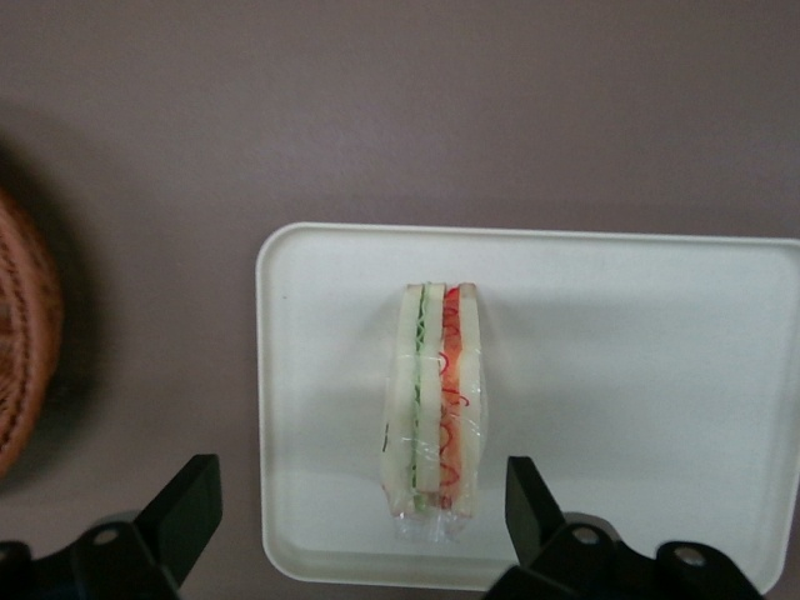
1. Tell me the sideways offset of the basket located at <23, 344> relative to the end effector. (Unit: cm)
21.3 centimeters to the left, more or less.
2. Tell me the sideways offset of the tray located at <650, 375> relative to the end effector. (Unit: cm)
18.5 centimeters to the right, more or less.
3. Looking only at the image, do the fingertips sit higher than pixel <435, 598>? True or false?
True.
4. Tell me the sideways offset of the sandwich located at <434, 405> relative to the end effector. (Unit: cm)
3.0 centimeters to the right, more or less.
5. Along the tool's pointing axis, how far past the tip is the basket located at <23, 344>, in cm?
The basket located at <23, 344>: 12.7 centimeters.
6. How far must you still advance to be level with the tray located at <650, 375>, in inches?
Close to 6.7 inches.
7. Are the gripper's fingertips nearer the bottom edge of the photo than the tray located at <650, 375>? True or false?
True.
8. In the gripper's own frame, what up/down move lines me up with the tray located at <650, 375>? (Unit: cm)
Move 2.4 centimeters down.
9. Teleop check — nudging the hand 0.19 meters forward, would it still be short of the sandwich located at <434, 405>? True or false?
false
